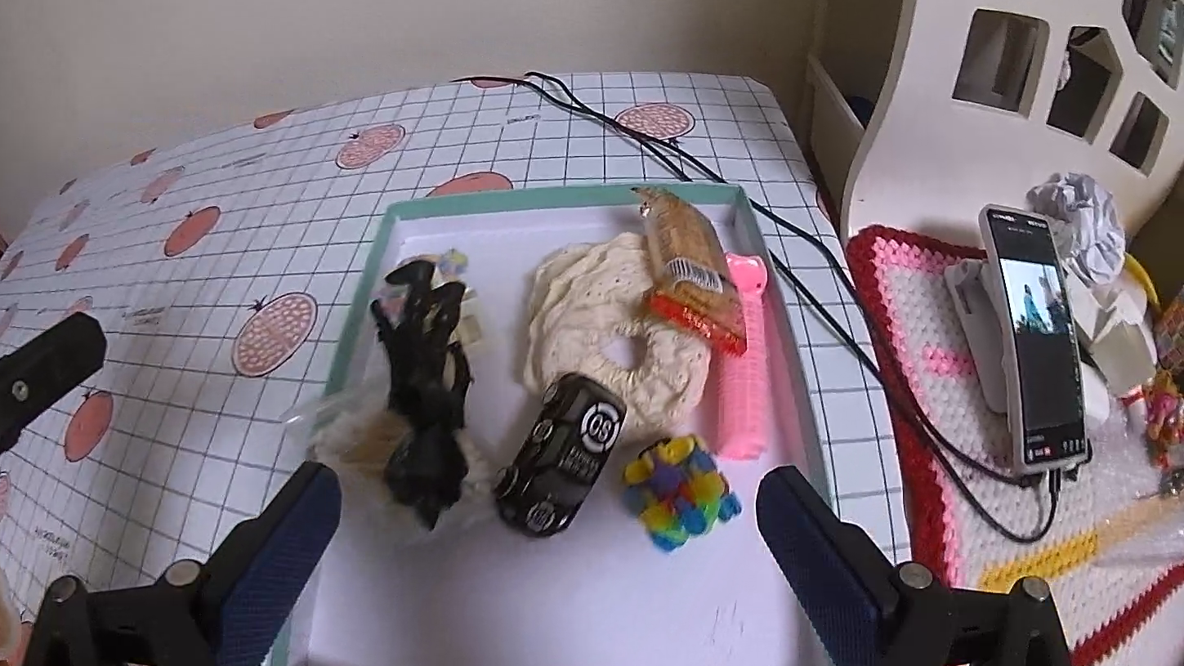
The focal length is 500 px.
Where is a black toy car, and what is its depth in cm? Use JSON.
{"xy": [565, 453], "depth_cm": 19.2}
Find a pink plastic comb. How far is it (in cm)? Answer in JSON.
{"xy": [741, 376], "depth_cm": 21.5}
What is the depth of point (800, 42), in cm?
45.0
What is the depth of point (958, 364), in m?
0.23
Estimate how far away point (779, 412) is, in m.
0.22
